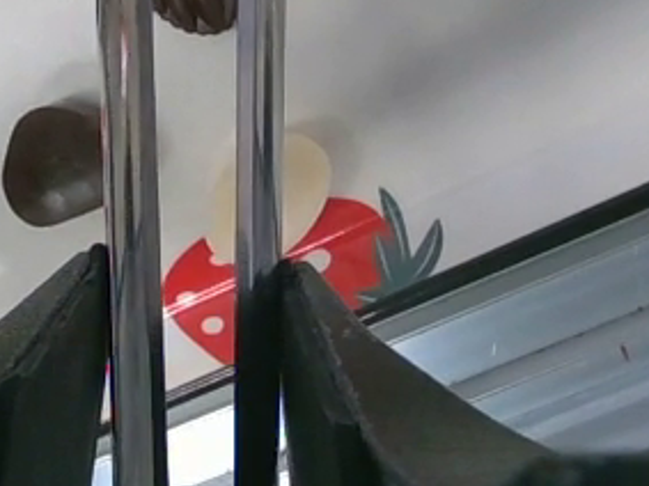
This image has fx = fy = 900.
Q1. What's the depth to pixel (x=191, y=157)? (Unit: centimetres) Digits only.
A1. 24

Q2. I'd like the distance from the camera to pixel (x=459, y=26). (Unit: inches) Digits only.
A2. 9

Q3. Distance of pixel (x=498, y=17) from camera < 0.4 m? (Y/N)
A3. Y

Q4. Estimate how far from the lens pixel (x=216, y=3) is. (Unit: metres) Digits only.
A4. 0.22

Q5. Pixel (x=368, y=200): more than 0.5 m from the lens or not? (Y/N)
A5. N

